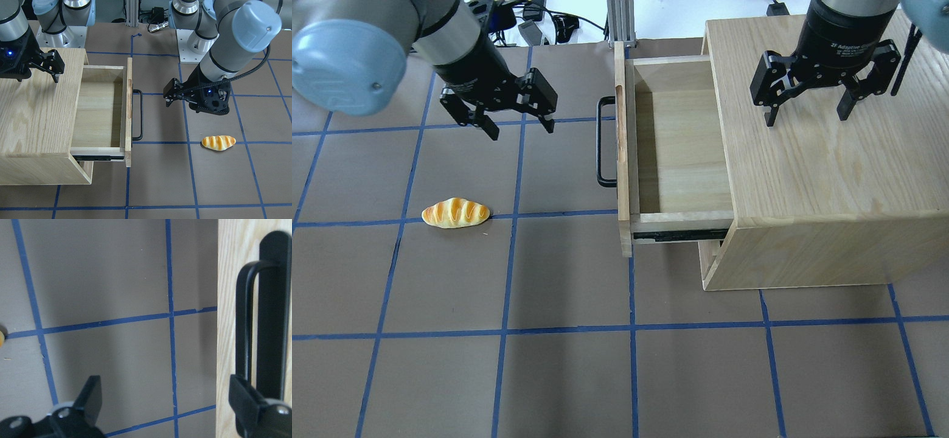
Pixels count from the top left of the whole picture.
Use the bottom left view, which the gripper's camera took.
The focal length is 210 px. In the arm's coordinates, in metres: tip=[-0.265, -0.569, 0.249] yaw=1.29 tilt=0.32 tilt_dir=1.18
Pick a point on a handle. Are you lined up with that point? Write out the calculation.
Handle: at (269, 333)
Where the gripper would land: (116, 318)
Gap right in the image ≈ 0.109 m
Gap up in the image ≈ 0.021 m (measured parallel to the ground, though from here the point appears below the landing spot)
Image right, in the arm's axes = (cos(yaw), sin(yaw)) = (cos(1.29), sin(1.29)) = (0.277, 0.961)
Image up, in the arm's axes = (-sin(yaw), cos(yaw)) = (-0.961, 0.277)
Move = gap right × image right + gap up × image up = 0.109 × (0.277, 0.961) + 0.021 × (-0.961, 0.277) = (0.010, 0.111) m
Target = tip + move = (-0.265, -0.569) + (0.010, 0.111) = (-0.255, -0.458) m
Distance to move = √(0.010² + 0.111²) = 0.111 m
Lined up (within 0.02 m)? 0.111 ≥ 0.02, so no
